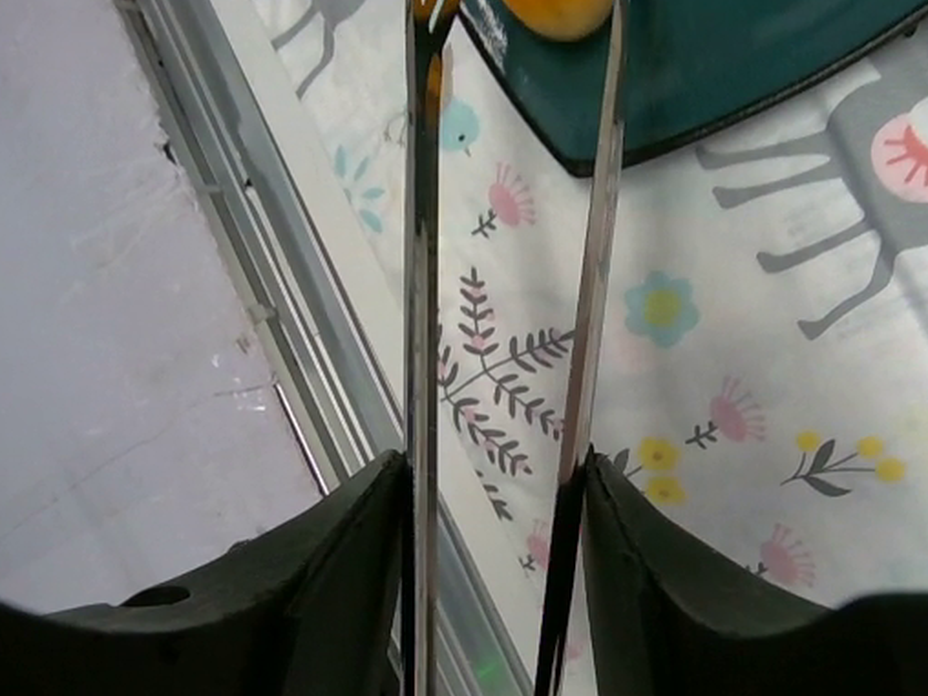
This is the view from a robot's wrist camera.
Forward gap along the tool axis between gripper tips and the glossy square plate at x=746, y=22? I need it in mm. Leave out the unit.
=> 132
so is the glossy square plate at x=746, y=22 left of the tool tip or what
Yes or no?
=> No.
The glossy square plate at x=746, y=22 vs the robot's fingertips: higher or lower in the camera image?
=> Higher.
